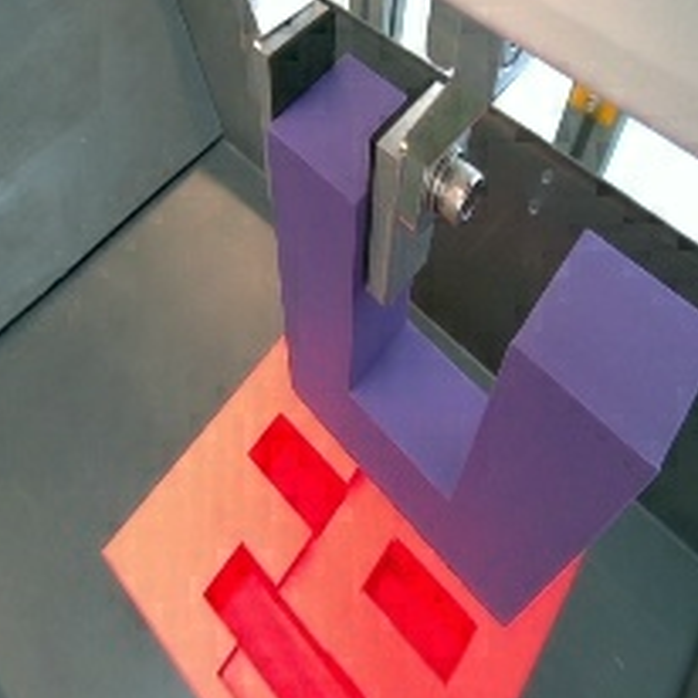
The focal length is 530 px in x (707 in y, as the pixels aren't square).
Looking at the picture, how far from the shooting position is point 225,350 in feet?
1.501

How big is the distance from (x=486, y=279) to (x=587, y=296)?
33.0 cm

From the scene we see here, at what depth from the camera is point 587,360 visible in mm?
105

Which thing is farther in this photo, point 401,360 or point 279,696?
point 279,696

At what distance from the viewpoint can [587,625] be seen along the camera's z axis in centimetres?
37.9

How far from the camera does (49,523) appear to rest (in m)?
0.386

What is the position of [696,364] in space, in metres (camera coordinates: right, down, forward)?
(0.066, 0.002, 0.105)

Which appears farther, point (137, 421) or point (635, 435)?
point (137, 421)

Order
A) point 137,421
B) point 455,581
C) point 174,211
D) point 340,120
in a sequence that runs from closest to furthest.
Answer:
point 340,120
point 455,581
point 137,421
point 174,211

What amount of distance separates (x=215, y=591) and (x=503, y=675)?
0.586 feet

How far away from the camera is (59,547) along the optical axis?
38.0 cm

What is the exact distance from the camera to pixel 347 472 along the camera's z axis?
35.9 centimetres

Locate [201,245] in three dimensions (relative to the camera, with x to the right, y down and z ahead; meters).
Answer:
(-0.143, -0.076, 0.504)

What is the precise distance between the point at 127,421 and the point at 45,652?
0.136 meters

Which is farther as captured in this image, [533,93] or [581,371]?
[533,93]

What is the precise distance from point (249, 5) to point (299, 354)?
3.67 inches

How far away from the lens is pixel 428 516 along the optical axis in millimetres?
184

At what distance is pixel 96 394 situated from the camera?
43.3 centimetres

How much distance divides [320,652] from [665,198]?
0.368 m

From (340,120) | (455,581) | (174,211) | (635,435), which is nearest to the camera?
(635,435)

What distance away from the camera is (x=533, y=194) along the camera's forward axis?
383 millimetres

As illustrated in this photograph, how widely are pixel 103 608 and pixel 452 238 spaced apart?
1.112 feet

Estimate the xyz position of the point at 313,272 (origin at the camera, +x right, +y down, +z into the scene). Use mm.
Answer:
(-10, -17, 152)
